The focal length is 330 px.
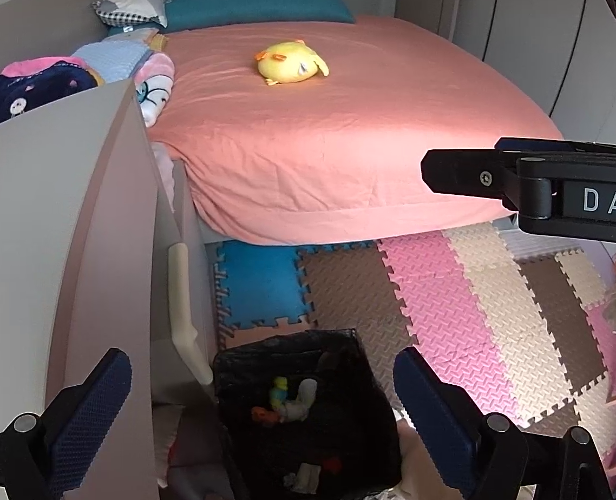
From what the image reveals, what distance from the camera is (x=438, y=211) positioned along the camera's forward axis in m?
1.080

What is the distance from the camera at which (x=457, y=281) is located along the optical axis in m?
1.076

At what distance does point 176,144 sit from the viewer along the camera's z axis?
0.727 metres

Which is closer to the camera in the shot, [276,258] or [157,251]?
[157,251]

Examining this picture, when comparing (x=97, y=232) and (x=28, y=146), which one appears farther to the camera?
(x=28, y=146)

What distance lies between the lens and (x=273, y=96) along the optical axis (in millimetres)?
873

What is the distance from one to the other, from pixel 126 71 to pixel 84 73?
0.297 meters

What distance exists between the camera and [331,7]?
158.8 centimetres

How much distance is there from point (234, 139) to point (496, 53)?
7.309 ft

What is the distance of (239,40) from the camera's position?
49.71 inches

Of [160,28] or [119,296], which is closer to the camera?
[119,296]

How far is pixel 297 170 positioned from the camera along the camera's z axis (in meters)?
0.841

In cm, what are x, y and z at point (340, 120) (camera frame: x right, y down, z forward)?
(9.1, -33.3, 81.6)

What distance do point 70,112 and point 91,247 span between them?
210 mm

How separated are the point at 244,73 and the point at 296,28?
723mm

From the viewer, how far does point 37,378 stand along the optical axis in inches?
4.41

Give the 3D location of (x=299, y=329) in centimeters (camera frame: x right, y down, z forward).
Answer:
(-2.2, 22.9, 94.6)

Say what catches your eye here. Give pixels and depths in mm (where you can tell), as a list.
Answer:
- small yellow-green scrap (278, 389): 755 mm
- grey scrap (306, 478): 648 mm
- pink bed (344, 139): 817 mm
- grey desk (8, 247): 160 mm
- foam floor mats (479, 313): 999 mm
- black bin (344, 486)
